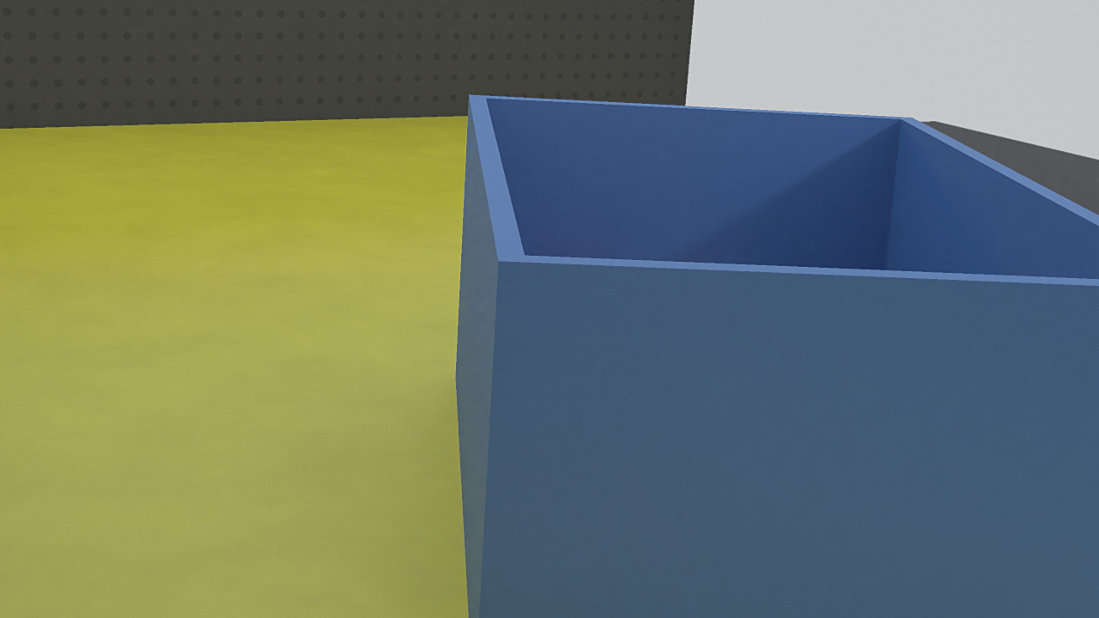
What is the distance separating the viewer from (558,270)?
51.0cm

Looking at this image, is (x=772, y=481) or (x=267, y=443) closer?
(x=772, y=481)

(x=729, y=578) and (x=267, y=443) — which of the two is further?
(x=267, y=443)

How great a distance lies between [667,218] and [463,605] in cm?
32.8

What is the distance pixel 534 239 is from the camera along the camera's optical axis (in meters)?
0.888

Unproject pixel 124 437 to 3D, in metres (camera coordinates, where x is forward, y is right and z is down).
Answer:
(0.791, -0.220, 0.067)

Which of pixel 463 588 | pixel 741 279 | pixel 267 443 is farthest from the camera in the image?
pixel 267 443

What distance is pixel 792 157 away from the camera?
2.908ft

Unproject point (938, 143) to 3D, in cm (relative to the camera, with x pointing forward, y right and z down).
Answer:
(82.0, 20.9, -8.9)

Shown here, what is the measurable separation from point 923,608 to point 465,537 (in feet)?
0.703

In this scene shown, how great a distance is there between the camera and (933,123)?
695.6 centimetres

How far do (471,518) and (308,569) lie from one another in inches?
3.20

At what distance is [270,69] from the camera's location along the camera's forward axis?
1.732 meters

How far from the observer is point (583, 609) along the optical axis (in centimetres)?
54.6

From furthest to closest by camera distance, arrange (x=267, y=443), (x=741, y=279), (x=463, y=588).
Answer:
(x=267, y=443), (x=463, y=588), (x=741, y=279)

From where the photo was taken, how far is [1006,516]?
54.8cm

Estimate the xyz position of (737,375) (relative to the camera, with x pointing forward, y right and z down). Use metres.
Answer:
(0.525, 0.065, 0.023)

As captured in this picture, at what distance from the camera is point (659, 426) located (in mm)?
528

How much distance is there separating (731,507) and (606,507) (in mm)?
44

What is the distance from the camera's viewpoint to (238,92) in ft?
5.643

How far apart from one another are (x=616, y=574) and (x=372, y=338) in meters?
0.465

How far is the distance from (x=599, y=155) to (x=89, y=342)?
0.336m

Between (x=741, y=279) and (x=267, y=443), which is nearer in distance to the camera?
(x=741, y=279)
